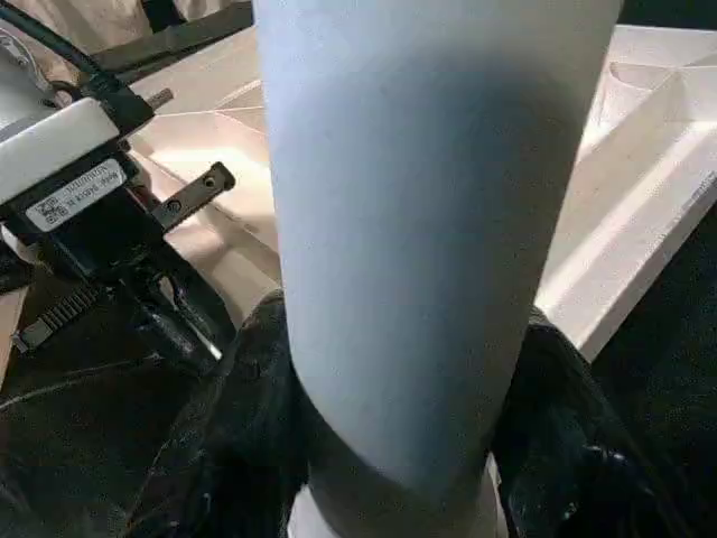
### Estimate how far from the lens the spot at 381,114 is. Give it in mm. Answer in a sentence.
The spot at 381,114 is at a depth of 47 millimeters.

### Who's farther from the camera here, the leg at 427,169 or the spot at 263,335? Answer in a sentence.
Given the leg at 427,169 and the spot at 263,335, the farther one from the lens is the spot at 263,335.

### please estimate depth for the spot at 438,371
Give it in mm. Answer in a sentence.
The spot at 438,371 has a depth from the camera of 61 millimeters.

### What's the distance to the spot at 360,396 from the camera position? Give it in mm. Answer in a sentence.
The spot at 360,396 appears at a camera distance of 65 millimeters.

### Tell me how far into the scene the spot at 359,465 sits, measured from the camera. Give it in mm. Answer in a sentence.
From where the picture was taken, the spot at 359,465 is about 72 millimeters away.

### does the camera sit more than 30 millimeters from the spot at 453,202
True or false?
True.

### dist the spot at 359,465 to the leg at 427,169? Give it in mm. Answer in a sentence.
The straight-line distance between the spot at 359,465 and the leg at 427,169 is 49 millimeters.

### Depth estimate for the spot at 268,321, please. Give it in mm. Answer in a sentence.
The z-distance from the camera to the spot at 268,321 is 76 millimeters.

